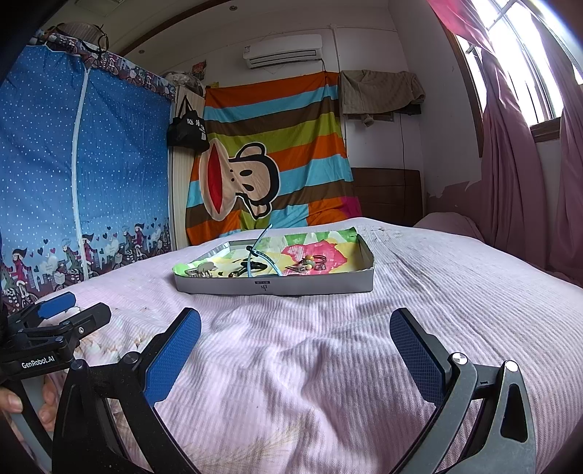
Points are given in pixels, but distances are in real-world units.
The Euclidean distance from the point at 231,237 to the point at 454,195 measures 141 cm.
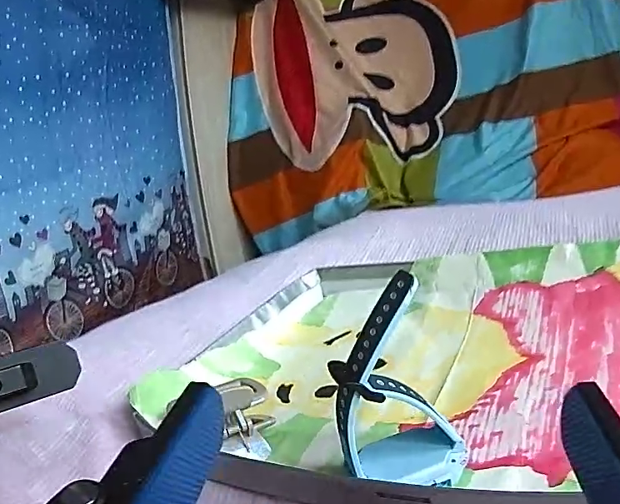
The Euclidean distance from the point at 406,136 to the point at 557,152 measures 45 cm.
